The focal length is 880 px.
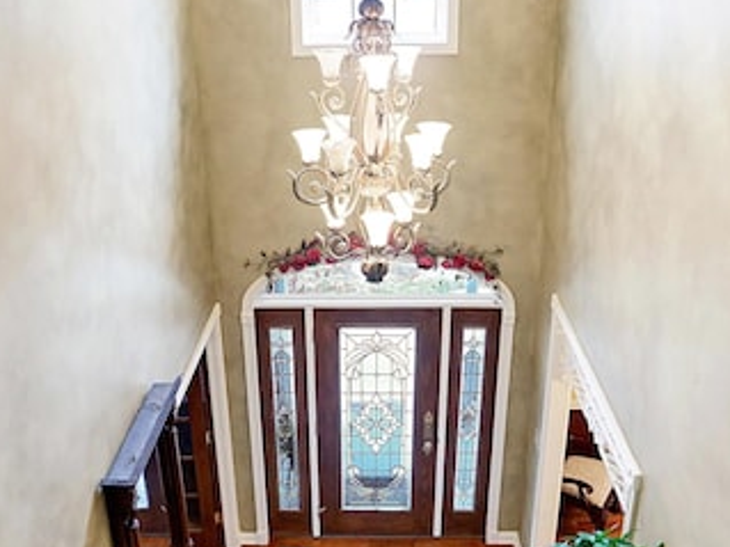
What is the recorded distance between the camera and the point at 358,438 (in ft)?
21.2

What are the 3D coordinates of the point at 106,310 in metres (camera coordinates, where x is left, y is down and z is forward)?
(1.04, 0.15, 3.57)

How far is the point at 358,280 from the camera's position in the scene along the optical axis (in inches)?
238

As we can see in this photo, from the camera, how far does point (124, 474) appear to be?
350 cm

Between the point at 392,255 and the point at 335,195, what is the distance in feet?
7.59

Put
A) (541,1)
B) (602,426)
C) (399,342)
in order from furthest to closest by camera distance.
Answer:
(399,342), (541,1), (602,426)

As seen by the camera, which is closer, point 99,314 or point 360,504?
point 99,314

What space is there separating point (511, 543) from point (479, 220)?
8.23 feet

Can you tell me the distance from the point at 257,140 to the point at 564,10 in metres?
1.98

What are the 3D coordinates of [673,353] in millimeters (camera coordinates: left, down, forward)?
(-1106, 289, 3131)

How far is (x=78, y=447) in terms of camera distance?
10.5ft

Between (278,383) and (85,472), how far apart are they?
3033 millimetres

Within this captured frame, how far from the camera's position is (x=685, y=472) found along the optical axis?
3.02 metres

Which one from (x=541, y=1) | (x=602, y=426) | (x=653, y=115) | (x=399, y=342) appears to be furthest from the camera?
(x=399, y=342)

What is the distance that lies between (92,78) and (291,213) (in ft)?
7.77

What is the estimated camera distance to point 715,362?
2744 millimetres

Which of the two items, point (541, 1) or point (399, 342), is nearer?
point (541, 1)

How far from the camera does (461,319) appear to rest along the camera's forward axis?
607 cm

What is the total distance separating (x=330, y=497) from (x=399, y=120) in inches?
151

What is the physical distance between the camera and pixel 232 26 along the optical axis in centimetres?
534

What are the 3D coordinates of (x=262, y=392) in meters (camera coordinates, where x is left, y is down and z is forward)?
(0.73, 0.85, 6.26)

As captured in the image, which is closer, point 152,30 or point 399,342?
point 152,30

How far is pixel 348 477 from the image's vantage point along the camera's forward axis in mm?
6552
